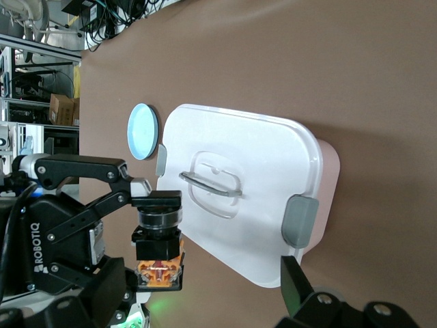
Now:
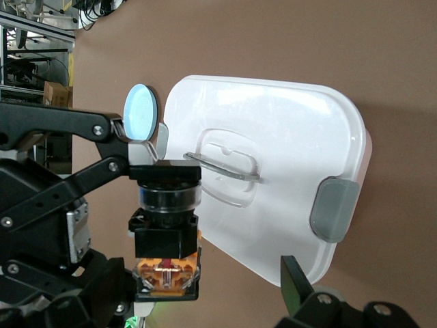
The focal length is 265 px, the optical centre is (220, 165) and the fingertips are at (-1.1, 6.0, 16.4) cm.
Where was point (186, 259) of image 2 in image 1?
[171, 260]
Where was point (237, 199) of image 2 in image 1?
[225, 212]
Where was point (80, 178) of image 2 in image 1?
[99, 206]
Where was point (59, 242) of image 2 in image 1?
[84, 250]
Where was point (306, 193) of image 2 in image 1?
[278, 208]
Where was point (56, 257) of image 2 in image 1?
[82, 261]
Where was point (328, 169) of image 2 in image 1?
[294, 188]
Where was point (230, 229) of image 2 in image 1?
[220, 237]
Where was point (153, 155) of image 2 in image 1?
[148, 188]
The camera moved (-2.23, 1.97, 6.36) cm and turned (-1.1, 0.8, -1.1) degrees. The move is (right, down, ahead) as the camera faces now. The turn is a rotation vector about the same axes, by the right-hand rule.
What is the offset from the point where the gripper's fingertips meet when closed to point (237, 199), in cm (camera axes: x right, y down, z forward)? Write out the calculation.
In image 1: (225, 212)
Lens distortion: small
Without the rotation = (225, 212) rotated by (1.1, -0.8, 1.1) degrees = (220, 207)
Shift in x = 220 - 237 = -17 px
Pixels from centre = 220 - 220 = 0 px
Depth = (focal length * move right - pixels from centre * move ahead) / shift = (265 * (-2.23) - 0 * 6.36) / (-17) = (-590.95 - 0) / (-17) = -590.95 / (-17) = 34.8 cm
Right of the camera: about 2.3 cm
Down from the camera: about 4.6 cm
From the fingertips = (right, down, depth) - fingertips = (2.3, 4.6, 34.8) - (-1.1, 6.0, 16.4) = (3.4, -1.4, 18.4) cm
Between the fingers? no
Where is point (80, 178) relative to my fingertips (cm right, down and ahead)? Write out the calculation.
In image 1: (99, 206)
Lens distortion: small
Without the rotation = (99, 206) rotated by (1.1, -0.8, 1.1) degrees = (94, 199)
Shift in y = 199 - 178 = 21 px
Pixels from centre = 199 - 165 = 34 px
Depth = (focal length * move down - pixels from centre * move ahead) / shift = (265 * 1.97 - 34 * 6.36) / 21 = (522.05 - 216.24) / 21 = 305.81 / 21 = 14.6 cm
Right of the camera = (x - centre x) * depth / focal length = (80 - 220) * 14.6 / 265 = -7.7 cm
Down from the camera = (y - centre y) * depth / focal length = (178 - 165) * 14.6 / 265 = 0.7 cm
From the fingertips = (right, down, depth) - fingertips = (-7.7, 0.7, 14.6) - (-1.1, 6.0, 16.4) = (-6.6, -5.3, -1.8) cm
Between the fingers? no
